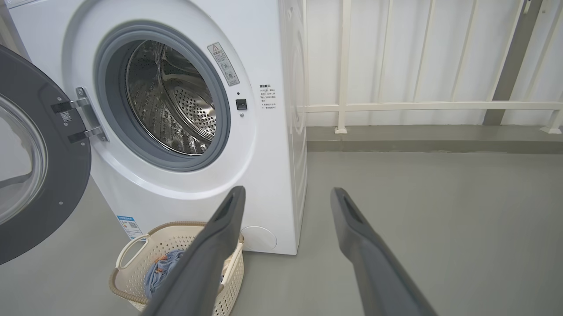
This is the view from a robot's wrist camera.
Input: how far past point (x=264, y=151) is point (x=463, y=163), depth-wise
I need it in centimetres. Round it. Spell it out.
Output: Fifty-four centimetres
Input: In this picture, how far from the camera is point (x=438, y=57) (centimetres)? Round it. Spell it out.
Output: One hundred centimetres
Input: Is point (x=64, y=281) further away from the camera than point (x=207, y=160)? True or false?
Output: True
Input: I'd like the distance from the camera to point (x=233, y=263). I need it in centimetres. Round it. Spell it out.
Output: Forty-five centimetres
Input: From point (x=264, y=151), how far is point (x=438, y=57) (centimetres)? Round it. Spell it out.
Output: One hundred six centimetres
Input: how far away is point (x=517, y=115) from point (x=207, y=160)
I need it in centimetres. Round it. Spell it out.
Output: One hundred fifty-six centimetres
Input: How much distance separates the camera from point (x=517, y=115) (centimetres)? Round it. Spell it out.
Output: One hundred nine centimetres
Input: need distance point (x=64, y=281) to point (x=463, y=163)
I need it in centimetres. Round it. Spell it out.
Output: One hundred fifty-seven centimetres
